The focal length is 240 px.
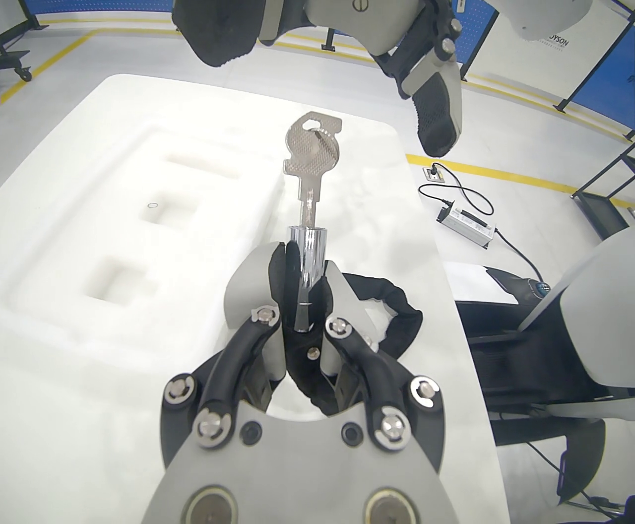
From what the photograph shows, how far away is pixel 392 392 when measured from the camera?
6.5 cm

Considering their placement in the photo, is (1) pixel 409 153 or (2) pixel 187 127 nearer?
(2) pixel 187 127

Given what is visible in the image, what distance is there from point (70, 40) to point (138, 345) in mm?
3283

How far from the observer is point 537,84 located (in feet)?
7.94

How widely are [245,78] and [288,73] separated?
0.40m

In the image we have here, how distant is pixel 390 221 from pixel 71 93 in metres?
2.20

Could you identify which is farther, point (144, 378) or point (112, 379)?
point (112, 379)

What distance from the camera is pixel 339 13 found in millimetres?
122

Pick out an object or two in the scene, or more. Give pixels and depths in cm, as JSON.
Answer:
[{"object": "key", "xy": [312, 149], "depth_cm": 10.7}]

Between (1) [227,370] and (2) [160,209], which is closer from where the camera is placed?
(1) [227,370]

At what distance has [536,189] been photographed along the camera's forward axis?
61.87 inches

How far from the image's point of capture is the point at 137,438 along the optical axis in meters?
0.18

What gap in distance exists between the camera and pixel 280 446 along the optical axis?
55mm

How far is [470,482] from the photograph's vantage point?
0.671 ft

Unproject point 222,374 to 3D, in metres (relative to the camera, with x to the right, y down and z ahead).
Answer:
(-0.024, 0.032, 0.069)

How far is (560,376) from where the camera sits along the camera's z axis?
1.546ft

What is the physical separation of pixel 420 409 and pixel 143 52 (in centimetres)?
280.6

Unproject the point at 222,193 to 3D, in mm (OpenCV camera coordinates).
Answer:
(-98, -88, 285)
